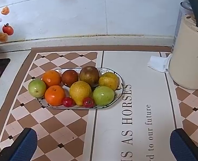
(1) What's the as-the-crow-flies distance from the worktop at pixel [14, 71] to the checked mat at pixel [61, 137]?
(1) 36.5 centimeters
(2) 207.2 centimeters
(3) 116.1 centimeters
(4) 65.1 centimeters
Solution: 1
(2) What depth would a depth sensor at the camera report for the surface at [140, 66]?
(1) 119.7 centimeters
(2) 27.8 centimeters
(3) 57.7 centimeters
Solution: 3
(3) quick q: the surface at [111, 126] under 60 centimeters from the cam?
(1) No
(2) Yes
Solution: 2
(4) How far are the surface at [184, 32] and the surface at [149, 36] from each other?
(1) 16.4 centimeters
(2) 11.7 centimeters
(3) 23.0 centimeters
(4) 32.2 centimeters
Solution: 3
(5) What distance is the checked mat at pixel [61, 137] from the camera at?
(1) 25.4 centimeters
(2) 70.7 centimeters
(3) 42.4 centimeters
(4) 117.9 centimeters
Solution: 3
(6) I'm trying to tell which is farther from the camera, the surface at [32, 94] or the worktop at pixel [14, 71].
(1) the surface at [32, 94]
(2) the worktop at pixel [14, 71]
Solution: 2
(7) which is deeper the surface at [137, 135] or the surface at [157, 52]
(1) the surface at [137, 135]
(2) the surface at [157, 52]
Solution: 2
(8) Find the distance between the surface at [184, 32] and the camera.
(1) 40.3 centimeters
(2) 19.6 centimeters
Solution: 1
